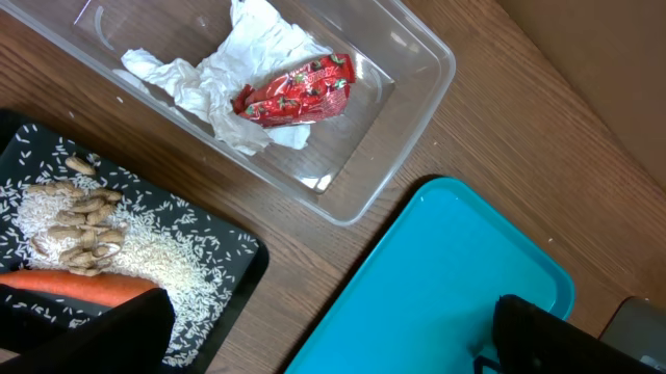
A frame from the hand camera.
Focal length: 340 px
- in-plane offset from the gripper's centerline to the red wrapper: Left: 28 mm, up: 10 mm.
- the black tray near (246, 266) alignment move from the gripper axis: Left: 97 mm, down: 167 mm.
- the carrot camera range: 320 mm.
